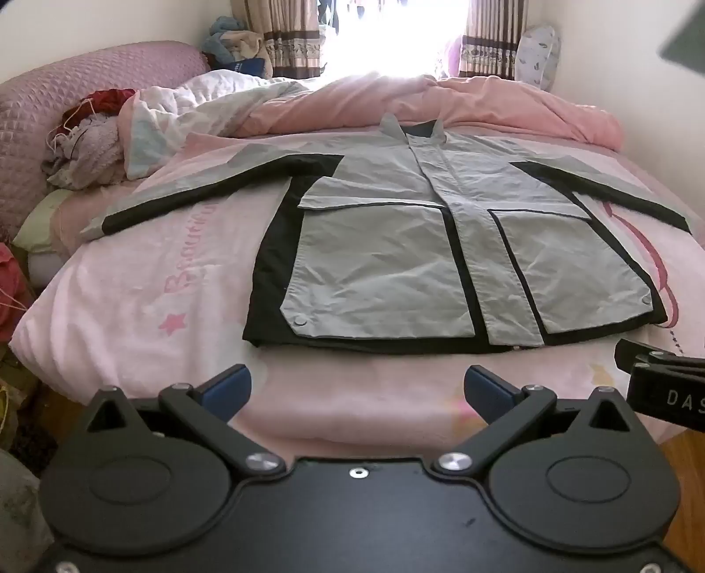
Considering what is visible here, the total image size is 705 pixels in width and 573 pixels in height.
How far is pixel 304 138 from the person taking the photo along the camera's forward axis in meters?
0.816

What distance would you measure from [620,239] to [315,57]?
2.499 meters

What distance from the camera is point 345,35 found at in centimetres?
272.7

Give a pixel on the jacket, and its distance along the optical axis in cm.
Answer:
(397,260), 37.9 cm

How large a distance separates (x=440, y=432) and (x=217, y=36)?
2935 mm

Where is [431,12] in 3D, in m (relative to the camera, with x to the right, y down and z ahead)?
(0.711, -2.659, 2.297)

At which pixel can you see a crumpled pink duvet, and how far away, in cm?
(462, 109), 90.1 cm

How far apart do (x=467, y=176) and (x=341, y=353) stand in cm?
43.4

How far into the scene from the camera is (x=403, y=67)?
2727 millimetres

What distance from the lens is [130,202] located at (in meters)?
0.541

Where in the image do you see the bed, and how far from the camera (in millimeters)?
(146, 308), 342 millimeters

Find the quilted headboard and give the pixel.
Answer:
(57, 102)

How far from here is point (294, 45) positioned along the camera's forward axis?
198.7 centimetres

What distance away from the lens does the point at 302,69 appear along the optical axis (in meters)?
2.131

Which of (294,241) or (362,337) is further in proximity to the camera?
(294,241)

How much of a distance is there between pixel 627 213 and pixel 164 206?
92.3 centimetres

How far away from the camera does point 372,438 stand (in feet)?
0.785

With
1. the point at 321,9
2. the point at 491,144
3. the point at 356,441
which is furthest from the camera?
the point at 321,9

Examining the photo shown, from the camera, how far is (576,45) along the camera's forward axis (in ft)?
4.700

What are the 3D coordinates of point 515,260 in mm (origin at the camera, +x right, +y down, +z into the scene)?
(195, -28, 370)
